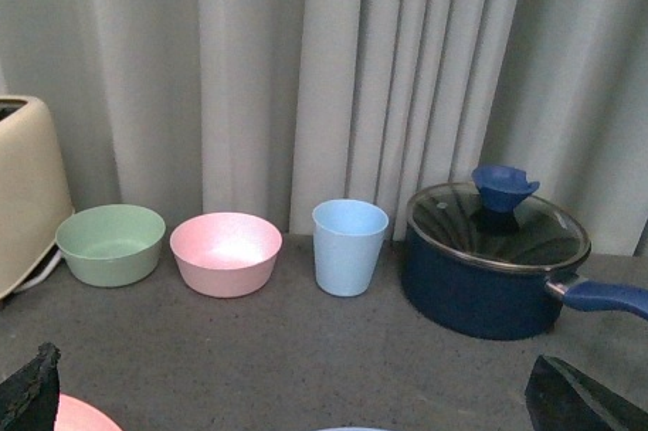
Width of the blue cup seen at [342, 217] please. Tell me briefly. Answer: It measures about 0.06 m.
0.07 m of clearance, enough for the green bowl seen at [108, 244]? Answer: No.
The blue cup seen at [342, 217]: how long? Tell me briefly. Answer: I'd say 0.10 m.
